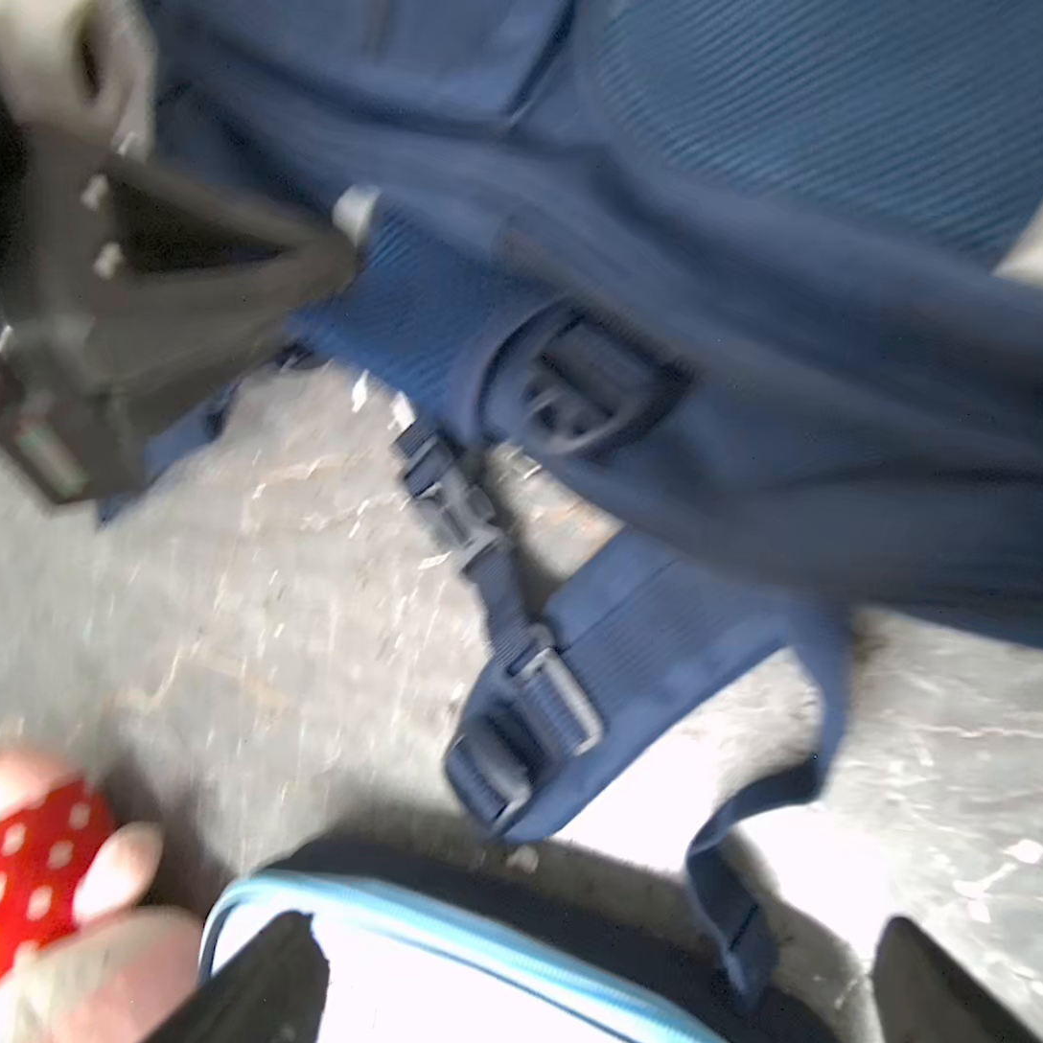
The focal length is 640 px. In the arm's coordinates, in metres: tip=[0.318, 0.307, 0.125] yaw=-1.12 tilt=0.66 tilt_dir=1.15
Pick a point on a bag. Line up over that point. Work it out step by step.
Bag: at (909, 348)
Where the gripper would land: (759, 759)
Gap right in the picture ≈ 0.043 m
Gap up in the picture ≈ 0.087 m
Picture right, in the arm's axes = (cos(yaw), sin(yaw)) = (cos(-1.12), sin(-1.12)) = (0.436, -0.900)
Picture up, in the arm's axes = (-sin(yaw), cos(yaw)) = (0.900, 0.436)
Move = gap right × picture right + gap up × picture up = 0.043 × (0.436, -0.900) + 0.087 × (0.900, 0.436) = (0.097, -0.001) m
Goal = tip + move = (0.318, 0.307) + (0.097, -0.001) = (0.415, 0.306) m
Length of the move = √(0.097² + (-0.001)²) = 0.097 m
Lined up before the move (within 0.02 m)? 0.097 ≥ 0.02, so no
